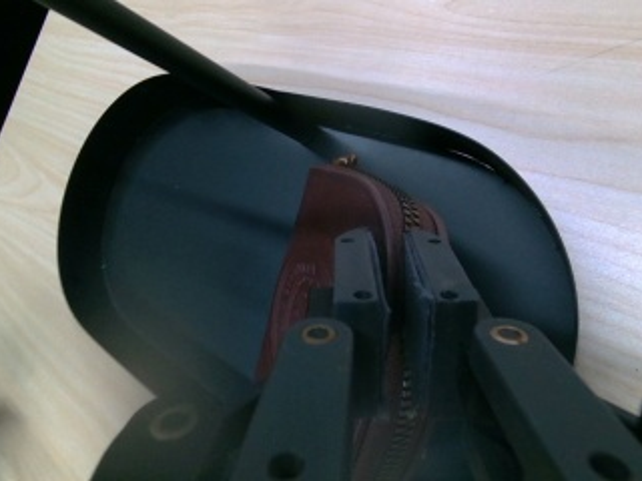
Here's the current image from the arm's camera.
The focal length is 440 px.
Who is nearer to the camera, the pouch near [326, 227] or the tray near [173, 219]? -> The pouch
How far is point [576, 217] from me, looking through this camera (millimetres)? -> ~150 millimetres
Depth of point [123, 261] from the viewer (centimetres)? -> ~28.8 centimetres
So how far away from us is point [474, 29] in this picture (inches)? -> ~7.3 inches
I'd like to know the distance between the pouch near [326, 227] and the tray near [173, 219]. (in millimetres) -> ~134 millimetres
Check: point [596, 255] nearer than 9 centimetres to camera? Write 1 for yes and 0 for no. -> 0
